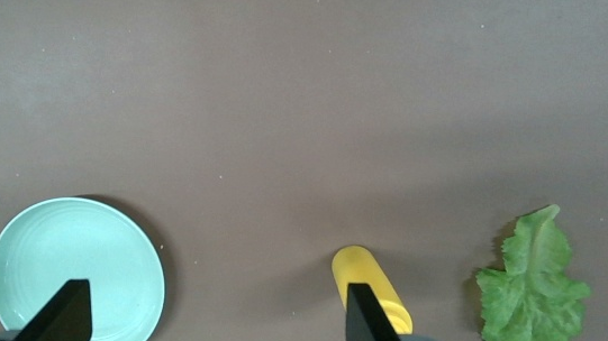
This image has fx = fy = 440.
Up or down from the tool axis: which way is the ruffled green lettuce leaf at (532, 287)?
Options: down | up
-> down
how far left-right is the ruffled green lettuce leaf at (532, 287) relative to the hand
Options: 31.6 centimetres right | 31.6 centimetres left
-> 31.6 centimetres right
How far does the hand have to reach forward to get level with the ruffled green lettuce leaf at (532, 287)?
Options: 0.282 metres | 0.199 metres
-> 0.282 metres
